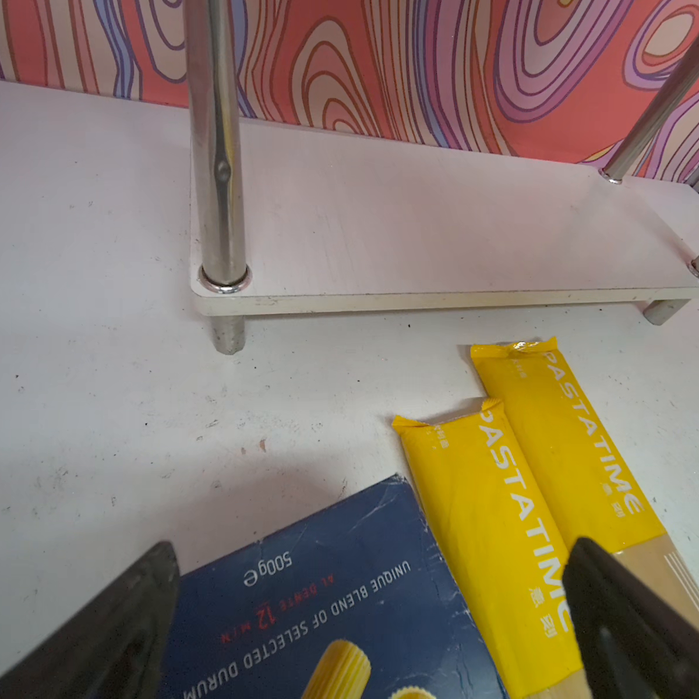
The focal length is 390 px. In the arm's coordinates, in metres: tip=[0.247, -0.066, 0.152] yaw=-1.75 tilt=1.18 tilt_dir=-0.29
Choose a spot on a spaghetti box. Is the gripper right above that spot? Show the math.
Spaghetti box: at (332, 610)
Where the gripper would land: (316, 616)
Gap right in the picture: about 0.006 m
Gap up in the picture: about 0.002 m
Picture right, in the arm's axes = (cos(yaw), sin(yaw)) = (cos(-1.75), sin(-1.75)) = (-0.178, -0.984)
Picture up, in the arm's axes = (-sin(yaw), cos(yaw)) = (0.984, -0.178)
Move = gap right * picture right + gap up * picture up = 0.006 * (-0.178, -0.984) + 0.002 * (0.984, -0.178) = (0.001, -0.006) m
New position = tip + move = (0.247, -0.066) + (0.001, -0.006) = (0.248, -0.072) m
Distance to move = sqrt(0.001^2 + (-0.006)^2) = 0.006 m
Lined up (within 0.02 m)? 0.006 < 0.02, so yes
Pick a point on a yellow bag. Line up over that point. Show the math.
Yellow bag: at (487, 513)
Where the gripper would land: (316, 616)
Gap right in the picture: about 0.107 m
Gap up in the picture: about 0.057 m
Picture right, in the arm's axes = (cos(yaw), sin(yaw)) = (cos(-1.75), sin(-1.75)) = (-0.178, -0.984)
Picture up, in the arm's axes = (-sin(yaw), cos(yaw)) = (0.984, -0.178)
Move = gap right * picture right + gap up * picture up = 0.107 * (-0.178, -0.984) + 0.057 * (0.984, -0.178) = (0.037, -0.115) m
New position = tip + move = (0.247, -0.066) + (0.037, -0.115) = (0.284, -0.181) m
Distance to move = sqrt(0.037^2 + (-0.115)^2) = 0.121 m
Lined up before the move (within 0.02 m)? 0.121 >= 0.02, so no
